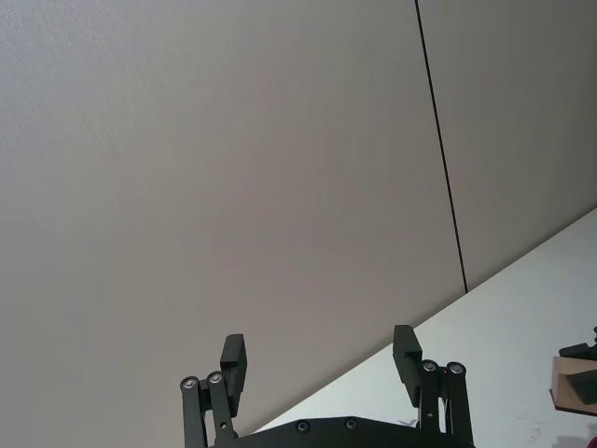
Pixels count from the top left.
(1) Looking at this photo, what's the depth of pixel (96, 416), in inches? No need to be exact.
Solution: 13 in
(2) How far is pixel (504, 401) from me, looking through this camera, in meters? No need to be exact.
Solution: 0.34 m
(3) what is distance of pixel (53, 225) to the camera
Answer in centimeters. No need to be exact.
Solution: 29 cm
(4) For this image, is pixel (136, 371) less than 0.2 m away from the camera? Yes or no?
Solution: no
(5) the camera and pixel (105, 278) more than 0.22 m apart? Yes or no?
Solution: yes
